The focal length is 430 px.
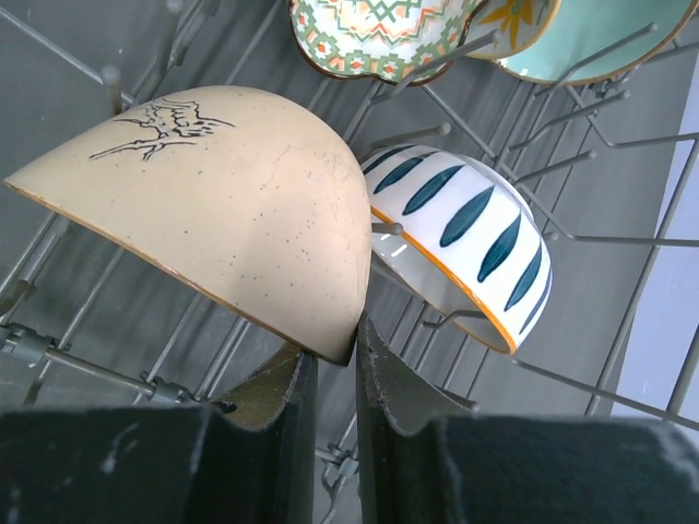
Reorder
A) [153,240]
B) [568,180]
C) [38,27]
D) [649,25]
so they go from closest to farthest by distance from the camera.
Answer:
[153,240]
[38,27]
[649,25]
[568,180]

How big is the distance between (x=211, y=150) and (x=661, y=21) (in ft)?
0.820

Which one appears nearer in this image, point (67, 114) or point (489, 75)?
point (67, 114)

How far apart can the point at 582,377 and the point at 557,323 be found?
0.074 meters

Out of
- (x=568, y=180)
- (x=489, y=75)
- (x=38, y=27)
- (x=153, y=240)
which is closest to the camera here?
(x=153, y=240)

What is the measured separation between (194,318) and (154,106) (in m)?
0.142

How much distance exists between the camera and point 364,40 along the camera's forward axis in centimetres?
21.3

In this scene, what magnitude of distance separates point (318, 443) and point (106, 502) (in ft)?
0.881

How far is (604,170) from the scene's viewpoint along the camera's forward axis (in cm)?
40.1

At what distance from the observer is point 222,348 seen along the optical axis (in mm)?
242

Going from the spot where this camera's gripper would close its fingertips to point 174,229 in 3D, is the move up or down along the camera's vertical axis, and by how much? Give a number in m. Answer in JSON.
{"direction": "up", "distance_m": 0.028}

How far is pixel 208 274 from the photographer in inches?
3.91

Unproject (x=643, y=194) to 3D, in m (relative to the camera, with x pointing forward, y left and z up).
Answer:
(0.440, -0.306, 0.074)

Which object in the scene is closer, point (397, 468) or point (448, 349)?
point (397, 468)

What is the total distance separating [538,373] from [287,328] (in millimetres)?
332

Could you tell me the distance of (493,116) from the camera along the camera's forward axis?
0.324 m

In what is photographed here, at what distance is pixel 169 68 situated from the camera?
0.215 metres

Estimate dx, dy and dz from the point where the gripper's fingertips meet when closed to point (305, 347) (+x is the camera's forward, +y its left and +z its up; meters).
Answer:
(-0.040, 0.008, -0.001)

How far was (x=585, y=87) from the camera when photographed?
1.142 feet

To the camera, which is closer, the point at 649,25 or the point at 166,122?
the point at 166,122

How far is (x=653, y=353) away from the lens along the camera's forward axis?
0.457 metres

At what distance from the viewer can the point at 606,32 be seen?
24.7 centimetres

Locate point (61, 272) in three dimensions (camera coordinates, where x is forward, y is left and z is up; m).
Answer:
(0.203, 0.138, -0.003)

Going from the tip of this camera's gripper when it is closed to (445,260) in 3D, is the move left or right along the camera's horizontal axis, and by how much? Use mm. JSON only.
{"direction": "right", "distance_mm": 38}

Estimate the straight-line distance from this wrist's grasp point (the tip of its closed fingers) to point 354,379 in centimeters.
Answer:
15.0

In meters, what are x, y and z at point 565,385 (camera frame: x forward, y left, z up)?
(0.402, -0.204, -0.114)

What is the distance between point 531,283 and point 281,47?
0.617ft
